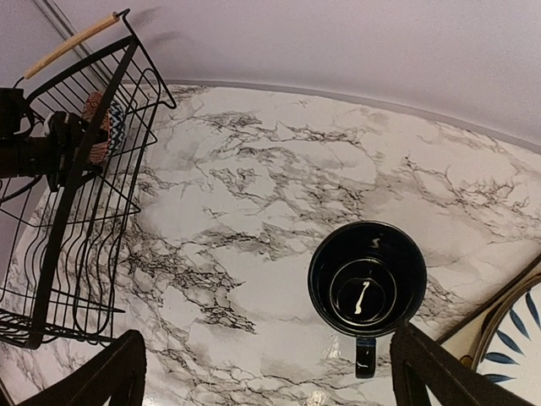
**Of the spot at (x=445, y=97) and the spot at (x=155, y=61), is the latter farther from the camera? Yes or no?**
Yes.

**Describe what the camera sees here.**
A dark mug stands on a white marble-patterned surface with grey-brown veins, and its open top faces the camera. A black wire rack with a wooden handle is on the left, holding a few items, and part of a white plate with a blue leaf-like pattern shows at the lower right. Two dark gripper fingers reach in from the bottom edge, and a plain pale wall is behind.

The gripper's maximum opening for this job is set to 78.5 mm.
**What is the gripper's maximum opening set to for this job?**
It is set to 78.5 mm.

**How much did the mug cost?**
Can't tell from the photo.

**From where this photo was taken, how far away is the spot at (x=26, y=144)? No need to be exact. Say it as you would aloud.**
Three hundred five millimetres.

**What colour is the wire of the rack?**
Black.

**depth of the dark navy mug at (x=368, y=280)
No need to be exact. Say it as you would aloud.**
Two hundred sixty-eight millimetres.

